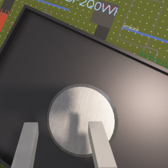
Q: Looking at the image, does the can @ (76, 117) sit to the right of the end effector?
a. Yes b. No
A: a.
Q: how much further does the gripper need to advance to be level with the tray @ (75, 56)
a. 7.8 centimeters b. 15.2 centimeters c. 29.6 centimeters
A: b.
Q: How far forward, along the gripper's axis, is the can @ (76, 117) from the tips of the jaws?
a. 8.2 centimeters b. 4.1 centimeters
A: a.
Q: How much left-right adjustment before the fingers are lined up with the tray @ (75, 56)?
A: 2.0 centimeters right
